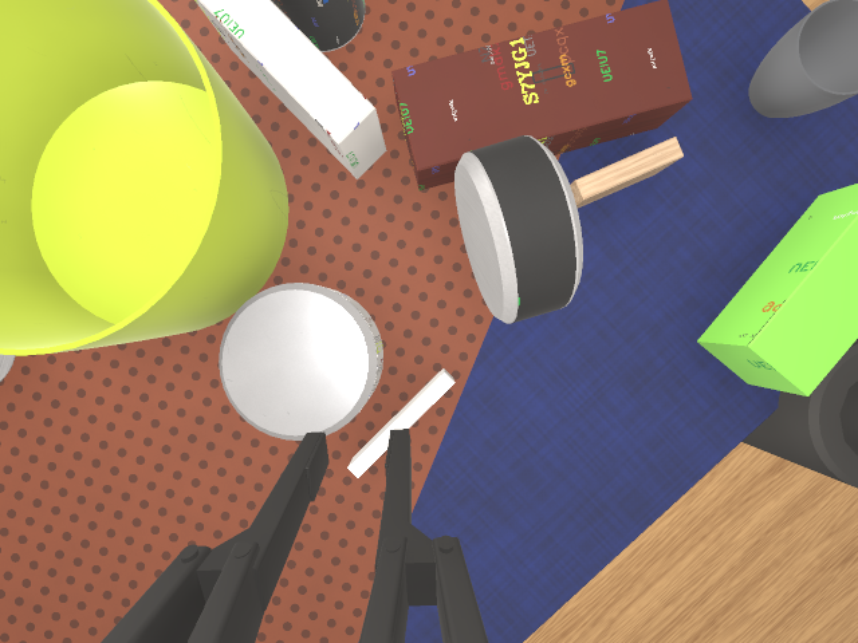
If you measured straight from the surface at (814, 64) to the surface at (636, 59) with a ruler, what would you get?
~0.123 m
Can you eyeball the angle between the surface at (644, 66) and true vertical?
~90°
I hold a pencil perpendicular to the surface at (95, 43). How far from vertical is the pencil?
~86°
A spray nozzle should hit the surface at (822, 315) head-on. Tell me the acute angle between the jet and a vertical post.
~0°
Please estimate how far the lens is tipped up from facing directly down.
~1°
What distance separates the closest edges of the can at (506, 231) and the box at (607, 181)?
~0.029 m
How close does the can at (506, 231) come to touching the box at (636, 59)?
~0.006 m
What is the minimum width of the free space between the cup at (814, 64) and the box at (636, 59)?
~0.052 m
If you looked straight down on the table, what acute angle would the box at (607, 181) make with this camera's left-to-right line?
~24°
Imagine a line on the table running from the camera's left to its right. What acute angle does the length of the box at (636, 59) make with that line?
~15°
